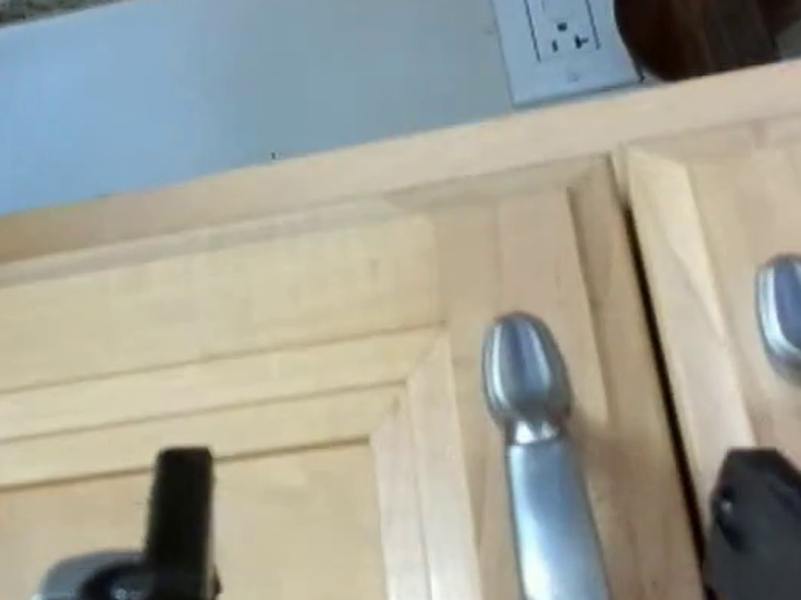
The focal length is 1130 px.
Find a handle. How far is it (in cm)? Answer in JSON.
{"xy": [528, 395], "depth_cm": 21.9}
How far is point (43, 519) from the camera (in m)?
0.257
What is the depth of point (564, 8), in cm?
65.3
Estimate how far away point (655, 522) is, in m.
0.215
